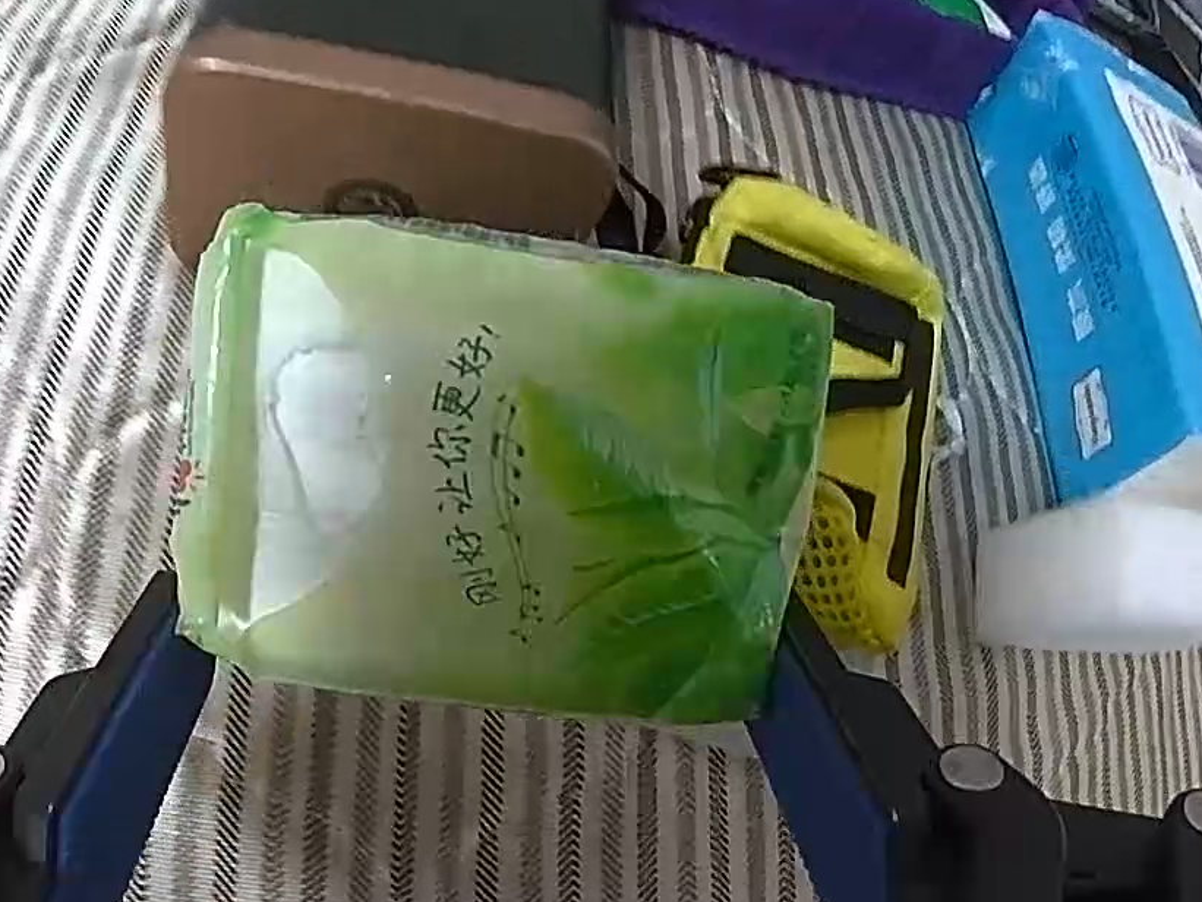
If the camera image is displayed rotated a half-turn, which side, left or right, would the green tissue pack at pixel (488, 472) be on relative to the yellow pouch at pixel (757, 227)? Right
If I tell someone to run a cable straight from the camera to one object, which needs less cable, the yellow pouch at pixel (757, 227) or the green tissue pack at pixel (488, 472)? The green tissue pack
In 'from the camera, the green tissue pack at pixel (488, 472) is on the ___ of the yellow pouch at pixel (757, 227)', which option is correct, left or right? Left
